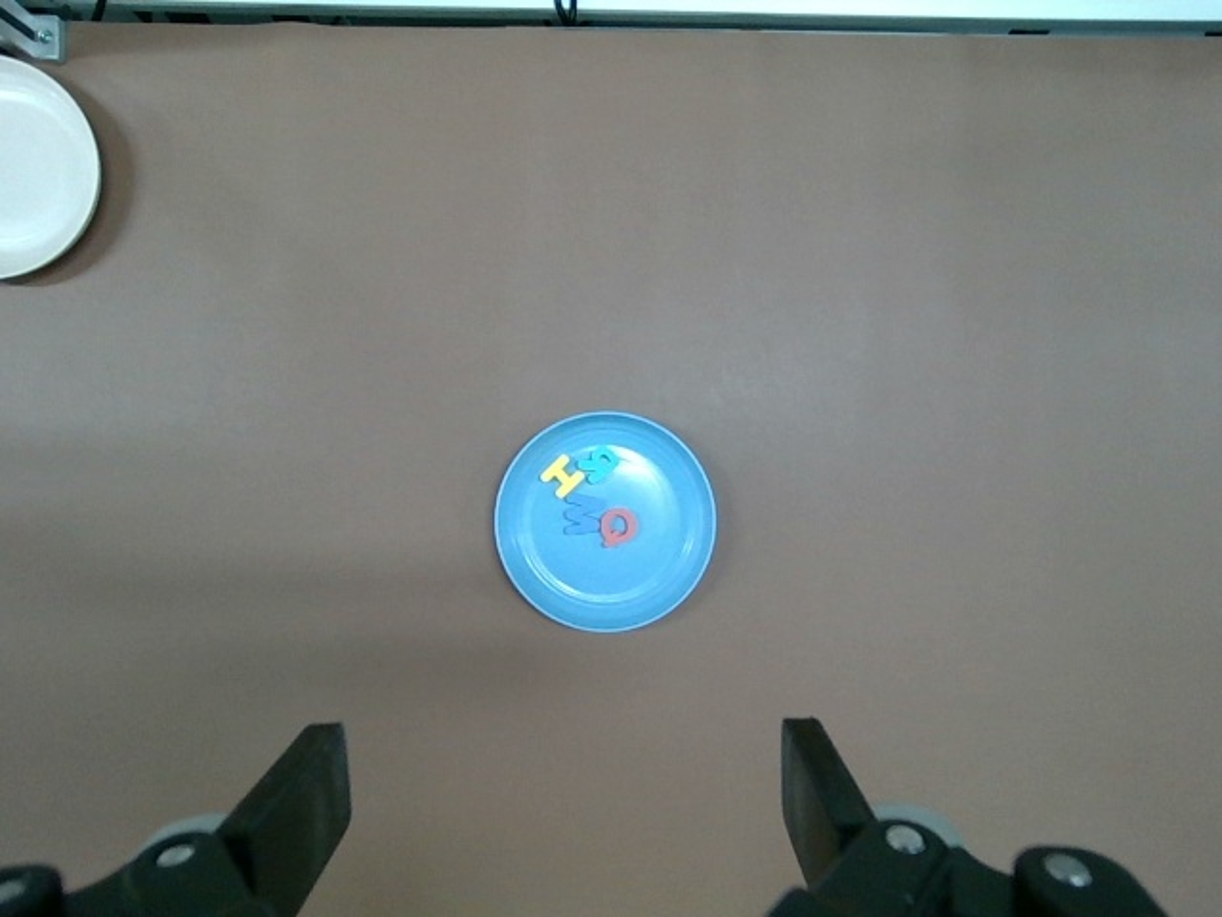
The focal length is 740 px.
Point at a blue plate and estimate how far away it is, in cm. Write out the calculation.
Position in the image: (604, 501)
Opposite edges: (495, 522), (715, 522)
Span in the image = 715 - 495 = 220 px
Actual span ≈ 19.6 cm
Distance from the camera = focal length * actual span / span in the image = 740 * 19.6 / 220 = 65.9 cm
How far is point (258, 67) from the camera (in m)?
0.675
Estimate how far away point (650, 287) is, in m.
0.680
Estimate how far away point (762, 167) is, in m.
0.678
